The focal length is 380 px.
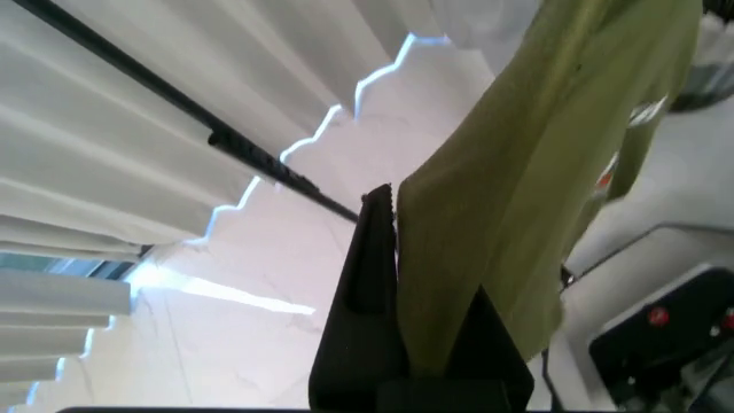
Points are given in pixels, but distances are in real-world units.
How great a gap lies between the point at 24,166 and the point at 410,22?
128.4 centimetres

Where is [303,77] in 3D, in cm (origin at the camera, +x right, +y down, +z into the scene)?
(-21.7, -45.7, 129.6)

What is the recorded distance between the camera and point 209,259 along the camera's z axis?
5.057ft

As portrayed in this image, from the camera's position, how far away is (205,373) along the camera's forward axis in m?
1.371

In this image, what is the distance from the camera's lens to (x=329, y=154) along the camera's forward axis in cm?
144.3

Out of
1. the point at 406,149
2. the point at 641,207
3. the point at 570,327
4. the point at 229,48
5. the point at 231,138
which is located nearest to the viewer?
the point at 231,138

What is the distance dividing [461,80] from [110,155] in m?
1.168

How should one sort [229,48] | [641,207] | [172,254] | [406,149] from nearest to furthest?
[641,207] → [229,48] → [406,149] → [172,254]

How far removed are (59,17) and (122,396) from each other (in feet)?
5.434

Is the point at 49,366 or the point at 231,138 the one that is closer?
the point at 231,138

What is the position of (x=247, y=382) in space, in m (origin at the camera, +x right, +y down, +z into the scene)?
(-0.410, 0.604, 1.281)

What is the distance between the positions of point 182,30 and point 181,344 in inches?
45.30

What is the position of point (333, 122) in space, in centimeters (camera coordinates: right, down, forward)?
(-12.8, -34.3, 148.3)

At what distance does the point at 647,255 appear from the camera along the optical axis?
69.5 centimetres

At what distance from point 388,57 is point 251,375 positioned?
1254 mm

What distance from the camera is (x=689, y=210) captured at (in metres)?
0.892

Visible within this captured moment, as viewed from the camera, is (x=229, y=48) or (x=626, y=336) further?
(x=229, y=48)

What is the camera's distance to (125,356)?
158.5 cm

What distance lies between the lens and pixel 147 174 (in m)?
1.275

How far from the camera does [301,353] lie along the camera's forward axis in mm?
1227

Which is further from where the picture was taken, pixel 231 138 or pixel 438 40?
pixel 438 40

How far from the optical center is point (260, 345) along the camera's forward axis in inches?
51.38

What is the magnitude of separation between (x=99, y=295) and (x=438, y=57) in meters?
1.682
